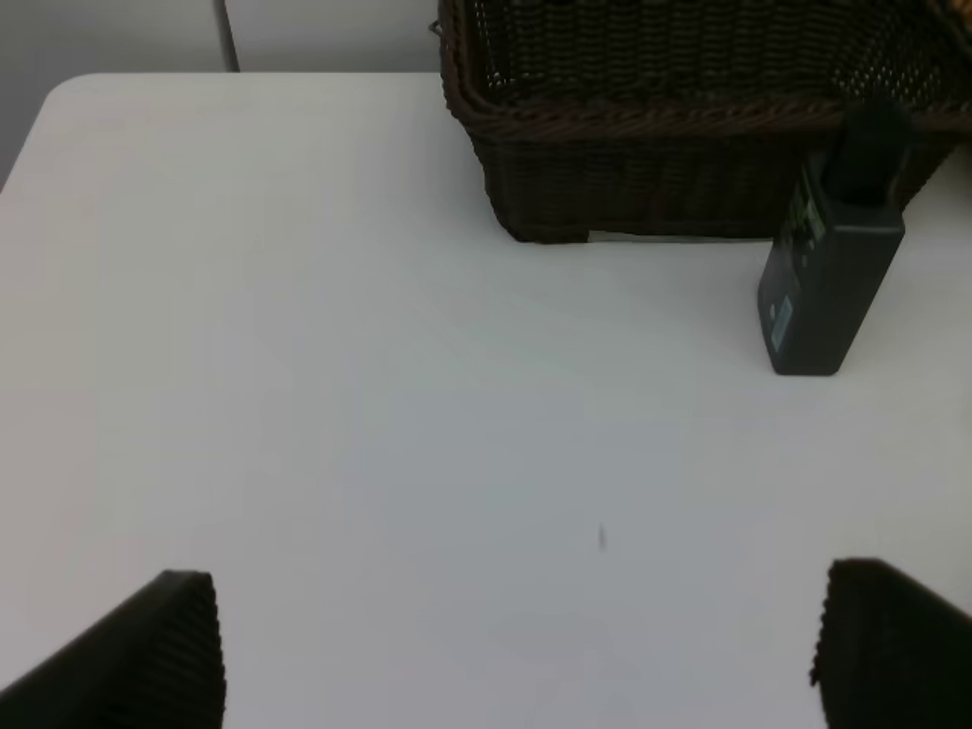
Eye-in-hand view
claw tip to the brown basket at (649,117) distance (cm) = 37.3
